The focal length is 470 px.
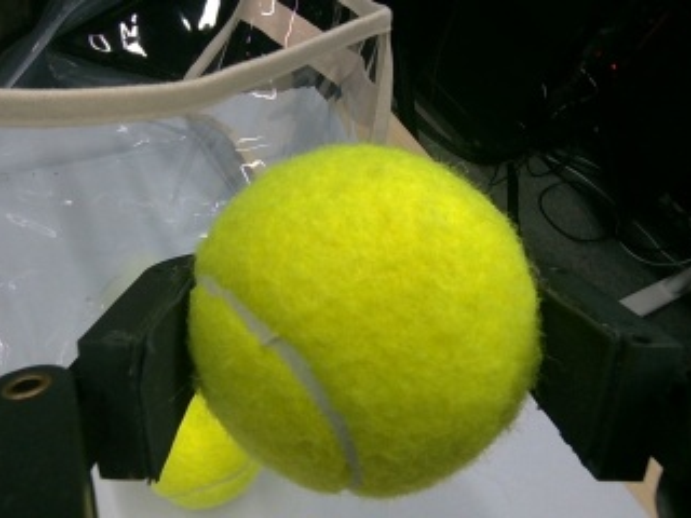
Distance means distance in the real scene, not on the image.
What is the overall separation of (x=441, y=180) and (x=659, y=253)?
70.78 inches

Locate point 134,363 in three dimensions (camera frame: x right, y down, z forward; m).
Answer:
(-0.030, 0.015, 0.064)

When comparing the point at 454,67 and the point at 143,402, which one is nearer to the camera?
the point at 143,402

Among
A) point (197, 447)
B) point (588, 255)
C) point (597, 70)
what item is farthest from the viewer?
point (597, 70)

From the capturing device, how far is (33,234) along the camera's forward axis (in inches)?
12.68

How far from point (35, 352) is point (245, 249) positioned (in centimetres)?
27.2

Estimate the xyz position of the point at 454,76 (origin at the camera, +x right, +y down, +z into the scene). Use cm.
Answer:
(34.9, -58.9, 153.4)

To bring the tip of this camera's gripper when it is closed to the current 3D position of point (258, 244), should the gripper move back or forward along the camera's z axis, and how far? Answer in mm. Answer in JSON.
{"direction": "back", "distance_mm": 38}

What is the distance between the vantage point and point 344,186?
0.248ft

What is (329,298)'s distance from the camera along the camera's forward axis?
0.227 ft

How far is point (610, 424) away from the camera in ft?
0.238

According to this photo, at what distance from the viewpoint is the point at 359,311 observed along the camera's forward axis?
0.225 ft

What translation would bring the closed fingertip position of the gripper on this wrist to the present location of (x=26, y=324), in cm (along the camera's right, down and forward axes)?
(-20.4, 3.6, 17.1)

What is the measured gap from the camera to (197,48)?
36.7 cm

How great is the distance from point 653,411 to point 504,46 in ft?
5.027

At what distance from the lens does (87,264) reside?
0.321 meters

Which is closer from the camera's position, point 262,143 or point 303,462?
point 303,462

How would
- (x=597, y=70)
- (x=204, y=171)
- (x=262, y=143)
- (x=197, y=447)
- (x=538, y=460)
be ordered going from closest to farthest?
(x=197, y=447) → (x=538, y=460) → (x=204, y=171) → (x=262, y=143) → (x=597, y=70)

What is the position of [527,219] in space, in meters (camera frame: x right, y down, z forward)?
(0.578, -0.127, 1.533)

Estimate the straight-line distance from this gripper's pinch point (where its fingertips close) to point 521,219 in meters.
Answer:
1.521

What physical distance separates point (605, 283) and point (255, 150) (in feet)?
4.405

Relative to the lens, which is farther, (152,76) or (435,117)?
(435,117)

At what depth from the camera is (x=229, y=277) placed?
7.6 cm

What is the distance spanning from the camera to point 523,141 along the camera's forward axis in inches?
64.68

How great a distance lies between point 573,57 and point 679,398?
1.793 meters

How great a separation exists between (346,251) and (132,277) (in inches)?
11.68

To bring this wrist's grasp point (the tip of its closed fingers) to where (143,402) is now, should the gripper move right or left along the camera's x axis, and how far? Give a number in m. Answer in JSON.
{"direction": "left", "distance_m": 0.030}
